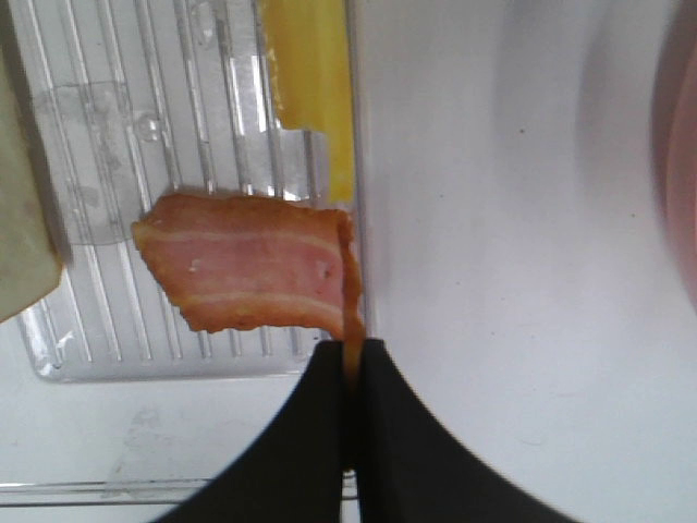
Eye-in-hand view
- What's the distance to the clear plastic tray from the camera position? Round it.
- 0.17 m.
